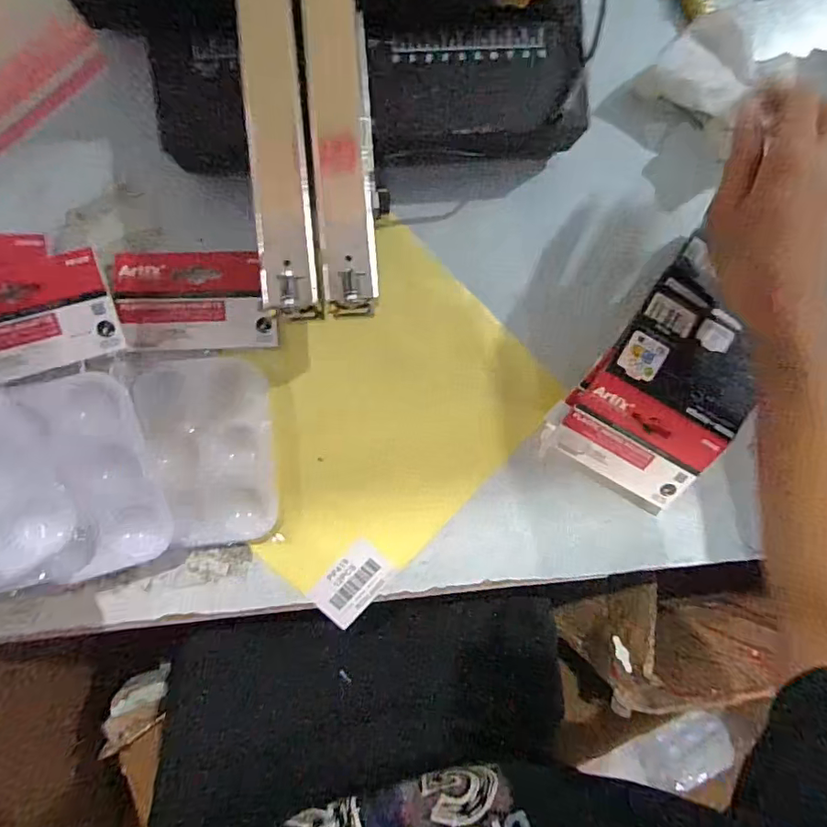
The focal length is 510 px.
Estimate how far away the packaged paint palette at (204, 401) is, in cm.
33.7
